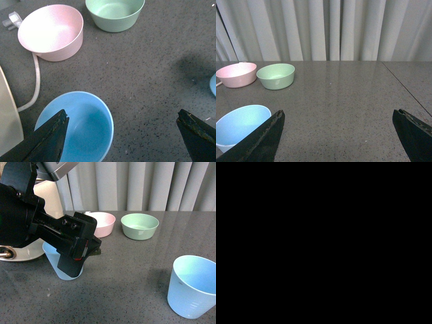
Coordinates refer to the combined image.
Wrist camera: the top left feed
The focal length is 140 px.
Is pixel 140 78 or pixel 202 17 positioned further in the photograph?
pixel 202 17

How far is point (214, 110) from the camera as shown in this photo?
208mm

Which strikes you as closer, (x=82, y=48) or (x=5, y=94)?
(x=5, y=94)

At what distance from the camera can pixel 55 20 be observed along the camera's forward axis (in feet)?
0.92

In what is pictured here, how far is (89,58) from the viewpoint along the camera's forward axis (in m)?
0.26

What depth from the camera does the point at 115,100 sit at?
224mm

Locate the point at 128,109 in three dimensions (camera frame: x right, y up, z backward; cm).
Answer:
(3.3, -4.2, -21.7)

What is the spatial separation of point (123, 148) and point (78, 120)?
0.08m

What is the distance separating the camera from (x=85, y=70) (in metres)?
0.25

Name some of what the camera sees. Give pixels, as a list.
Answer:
- white cable (37, 77)

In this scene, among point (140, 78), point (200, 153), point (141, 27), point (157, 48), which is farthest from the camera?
point (141, 27)

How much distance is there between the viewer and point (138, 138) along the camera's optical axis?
199 millimetres

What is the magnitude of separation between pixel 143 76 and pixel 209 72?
117 millimetres

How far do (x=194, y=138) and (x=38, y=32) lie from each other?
0.986ft

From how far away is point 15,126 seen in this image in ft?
0.63

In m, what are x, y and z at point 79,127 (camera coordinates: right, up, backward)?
(-0.043, -0.068, -0.208)

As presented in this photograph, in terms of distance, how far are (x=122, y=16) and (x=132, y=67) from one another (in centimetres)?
13.3

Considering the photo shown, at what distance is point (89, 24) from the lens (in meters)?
0.30
